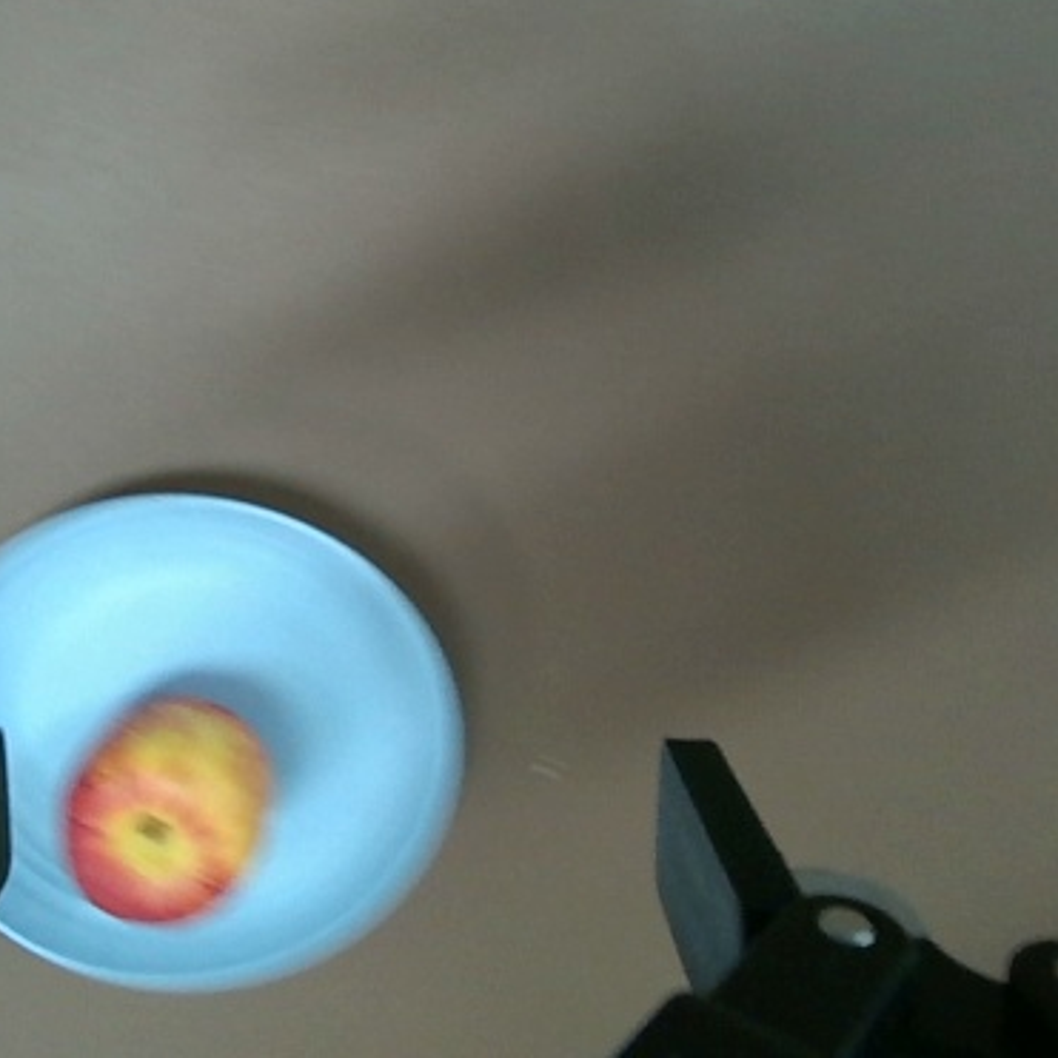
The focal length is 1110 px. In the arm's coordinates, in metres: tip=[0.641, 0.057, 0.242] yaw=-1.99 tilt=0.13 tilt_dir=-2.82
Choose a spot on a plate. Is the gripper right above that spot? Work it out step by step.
Plate: pixel (312, 631)
Going straight down, the gripper lands at: (319, 435)
Offset right in the picture ≈ -0.005 m
Offset up in the picture ≈ -0.075 m
Picture right, in the arm's axes = (cos(yaw), sin(yaw)) = (cos(-1.99), sin(-1.99)) = (-0.407, -0.913)
Picture up, in the arm's axes = (-sin(yaw), cos(yaw)) = (0.913, -0.407)
Move = offset right × picture right + offset up × picture up = -0.005 × (-0.407, -0.913) + (-0.075) × (0.913, -0.407) = (-0.066, 0.035) m
Target = tip + move = (0.641, 0.057) + (-0.066, 0.035) = (0.575, 0.092) m
Length of the move = √((-0.066)² + 0.035²) = 0.075 m
Lined up (within 0.02 m)? 0.075 ≥ 0.02, so no
